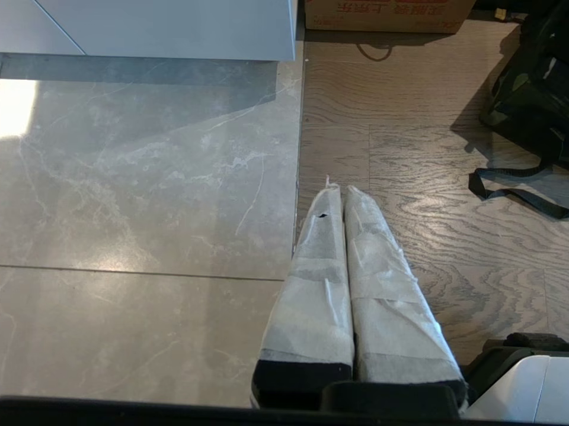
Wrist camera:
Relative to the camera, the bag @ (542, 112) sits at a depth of 59 centimeters.
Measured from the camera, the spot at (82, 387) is 62 centimeters away.
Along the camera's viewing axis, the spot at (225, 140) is 71 centimeters out.
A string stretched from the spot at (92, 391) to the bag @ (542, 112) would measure 86 centimeters.
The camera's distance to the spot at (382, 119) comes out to 70 centimeters.
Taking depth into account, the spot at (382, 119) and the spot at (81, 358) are 66 centimeters apart.
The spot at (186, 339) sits 63 centimeters from the camera.
